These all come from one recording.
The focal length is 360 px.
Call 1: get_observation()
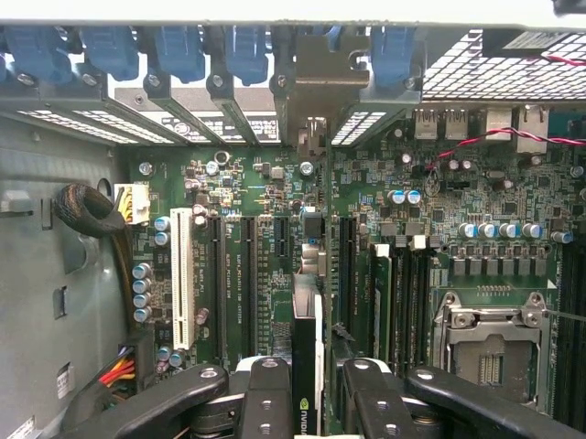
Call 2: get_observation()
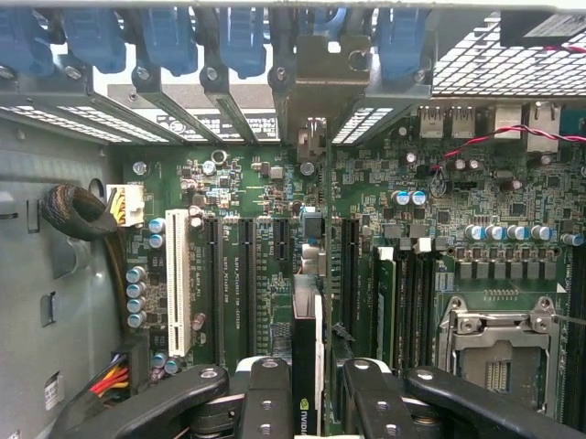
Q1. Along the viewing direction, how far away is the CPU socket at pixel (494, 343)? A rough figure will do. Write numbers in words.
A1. nine inches

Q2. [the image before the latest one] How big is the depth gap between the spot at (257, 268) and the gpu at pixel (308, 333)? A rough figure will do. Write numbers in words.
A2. four inches

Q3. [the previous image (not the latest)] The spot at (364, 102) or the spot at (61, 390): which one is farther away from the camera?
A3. the spot at (61, 390)

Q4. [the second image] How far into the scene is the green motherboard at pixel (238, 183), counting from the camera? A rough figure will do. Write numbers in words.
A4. nine inches

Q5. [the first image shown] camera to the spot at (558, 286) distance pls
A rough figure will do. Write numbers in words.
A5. nine inches

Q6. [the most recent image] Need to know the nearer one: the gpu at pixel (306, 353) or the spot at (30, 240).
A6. the gpu at pixel (306, 353)

